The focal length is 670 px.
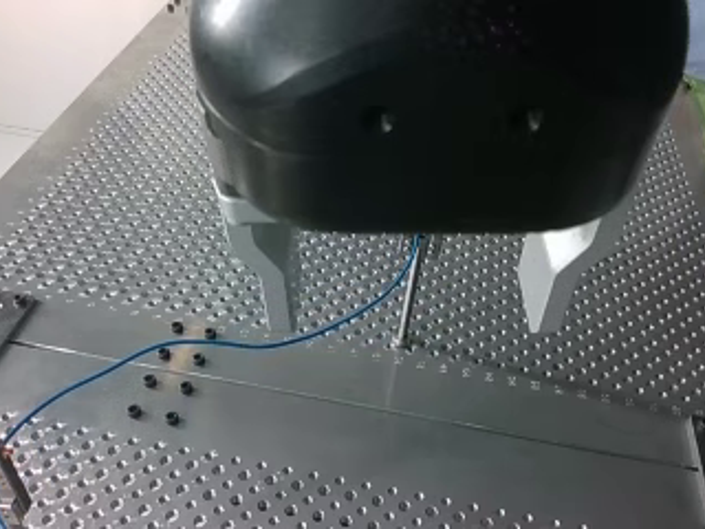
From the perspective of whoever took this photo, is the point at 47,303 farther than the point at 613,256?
No

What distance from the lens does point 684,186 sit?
0.815 meters

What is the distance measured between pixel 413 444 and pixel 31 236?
0.424 metres

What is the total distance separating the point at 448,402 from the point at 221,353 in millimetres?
198

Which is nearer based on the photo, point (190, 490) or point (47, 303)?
point (190, 490)

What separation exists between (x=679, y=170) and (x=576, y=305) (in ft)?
1.021

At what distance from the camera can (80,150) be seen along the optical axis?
0.776m

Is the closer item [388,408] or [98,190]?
[388,408]

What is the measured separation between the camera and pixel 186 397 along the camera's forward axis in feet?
1.771

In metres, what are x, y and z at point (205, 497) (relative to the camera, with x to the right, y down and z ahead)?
(-0.105, 0.167, 0.479)

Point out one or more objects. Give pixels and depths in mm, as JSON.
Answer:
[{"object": "post", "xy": [415, 270], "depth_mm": 543}]

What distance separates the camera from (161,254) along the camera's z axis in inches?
26.04

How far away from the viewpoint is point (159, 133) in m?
0.814

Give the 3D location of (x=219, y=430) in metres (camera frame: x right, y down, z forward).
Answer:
(-0.104, 0.129, 0.519)

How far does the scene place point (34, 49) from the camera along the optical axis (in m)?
1.759

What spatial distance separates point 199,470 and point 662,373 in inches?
16.02

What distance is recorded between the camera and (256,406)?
0.539 meters

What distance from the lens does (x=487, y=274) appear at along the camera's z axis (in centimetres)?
67.3
